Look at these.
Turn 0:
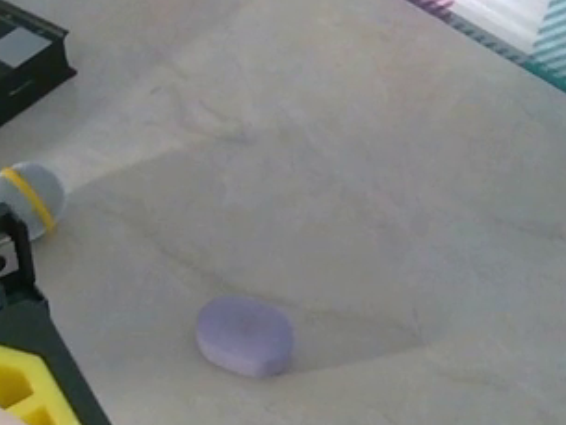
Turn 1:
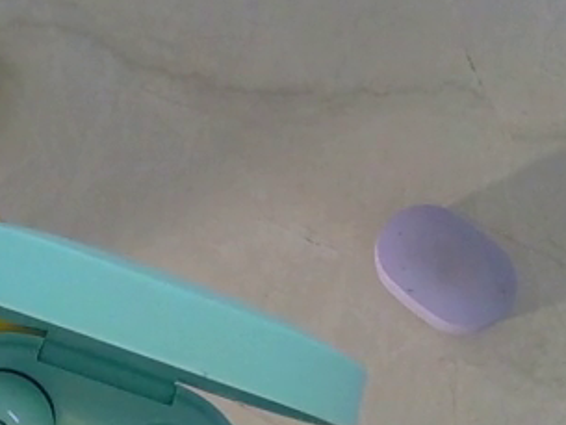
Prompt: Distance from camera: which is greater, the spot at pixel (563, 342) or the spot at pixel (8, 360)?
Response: spot at pixel (563, 342)

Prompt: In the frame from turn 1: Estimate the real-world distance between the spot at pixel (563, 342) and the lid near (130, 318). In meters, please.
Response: 0.278

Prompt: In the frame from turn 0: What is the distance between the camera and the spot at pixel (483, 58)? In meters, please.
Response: 0.657

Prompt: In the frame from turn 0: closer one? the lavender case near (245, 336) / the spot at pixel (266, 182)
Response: lavender case near (245, 336)

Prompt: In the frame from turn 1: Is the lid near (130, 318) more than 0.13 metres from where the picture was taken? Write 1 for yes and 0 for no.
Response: 0

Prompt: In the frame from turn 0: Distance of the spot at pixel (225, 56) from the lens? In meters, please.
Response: 0.650

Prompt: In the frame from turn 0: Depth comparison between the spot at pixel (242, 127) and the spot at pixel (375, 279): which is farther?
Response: spot at pixel (242, 127)

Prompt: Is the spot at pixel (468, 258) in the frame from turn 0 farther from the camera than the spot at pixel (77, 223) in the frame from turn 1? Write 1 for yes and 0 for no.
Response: 1

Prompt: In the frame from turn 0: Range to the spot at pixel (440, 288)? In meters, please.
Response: 0.485

